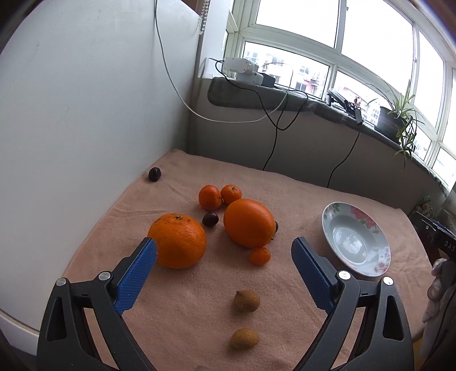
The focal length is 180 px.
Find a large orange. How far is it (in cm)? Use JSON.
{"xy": [179, 236], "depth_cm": 18.0}
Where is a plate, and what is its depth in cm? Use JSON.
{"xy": [353, 236], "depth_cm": 27.2}
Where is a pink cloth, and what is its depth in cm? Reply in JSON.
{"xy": [182, 320], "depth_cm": 14.5}
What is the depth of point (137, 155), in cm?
29.1
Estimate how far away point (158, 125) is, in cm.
34.2
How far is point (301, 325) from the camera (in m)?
0.147
